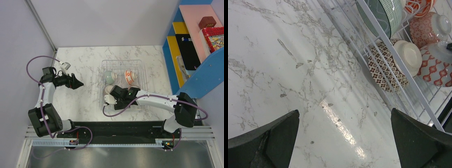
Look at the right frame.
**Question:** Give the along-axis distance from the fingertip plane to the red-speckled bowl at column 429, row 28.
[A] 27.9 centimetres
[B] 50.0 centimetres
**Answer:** A

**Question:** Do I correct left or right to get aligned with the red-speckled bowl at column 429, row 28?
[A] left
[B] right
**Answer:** B

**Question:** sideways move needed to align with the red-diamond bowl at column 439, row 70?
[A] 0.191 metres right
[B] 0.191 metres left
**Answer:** A

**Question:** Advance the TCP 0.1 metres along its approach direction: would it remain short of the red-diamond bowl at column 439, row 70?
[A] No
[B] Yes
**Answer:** B

